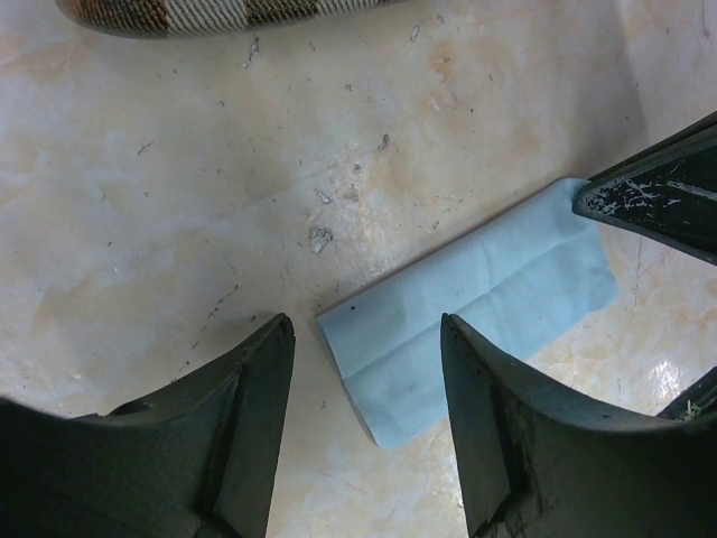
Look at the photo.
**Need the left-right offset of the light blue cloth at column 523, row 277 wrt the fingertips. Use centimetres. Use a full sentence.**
The sideways correction needed to align the end effector with the light blue cloth at column 523, row 277 is 7cm right.

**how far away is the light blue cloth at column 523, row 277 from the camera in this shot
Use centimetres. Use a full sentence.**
The camera depth at the light blue cloth at column 523, row 277 is 19cm.

